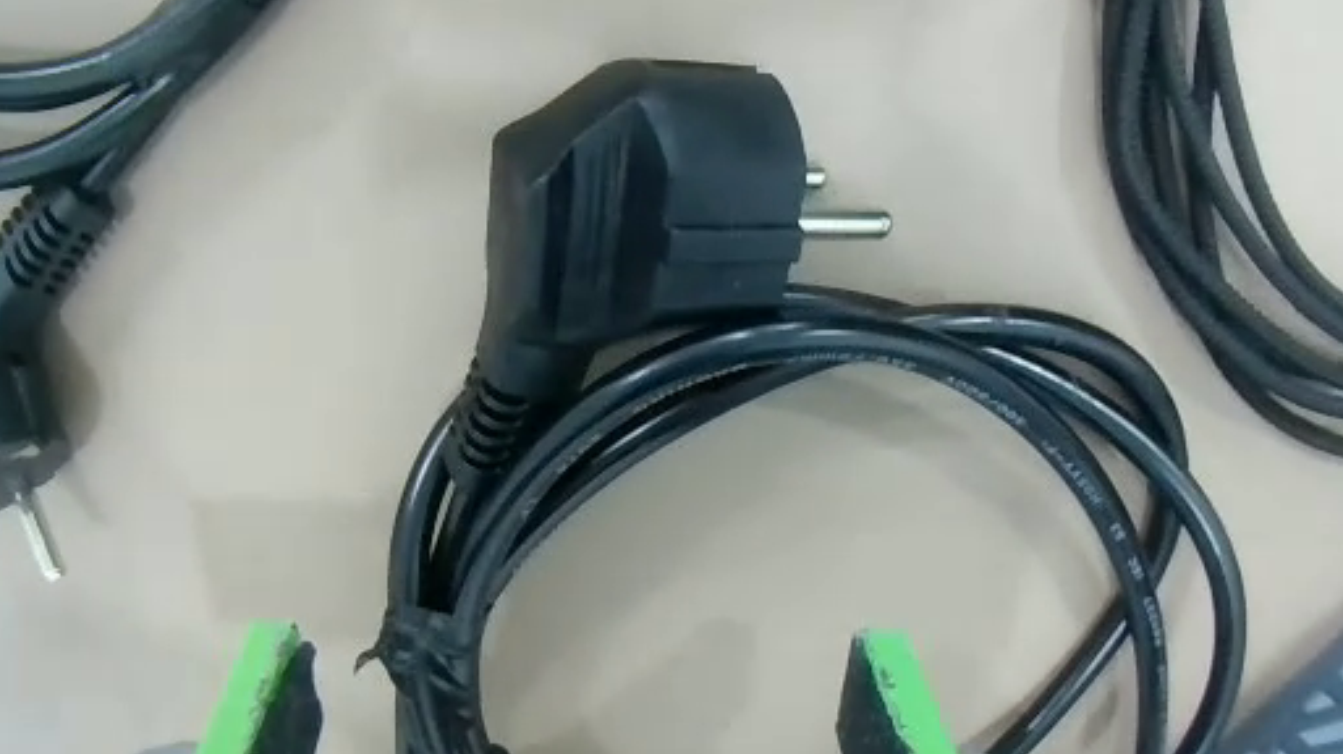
Edge to edge, the chunky plug spans 4.6 centimeters.
Looking through the camera, the chunky plug is about 11.8 centimeters away.
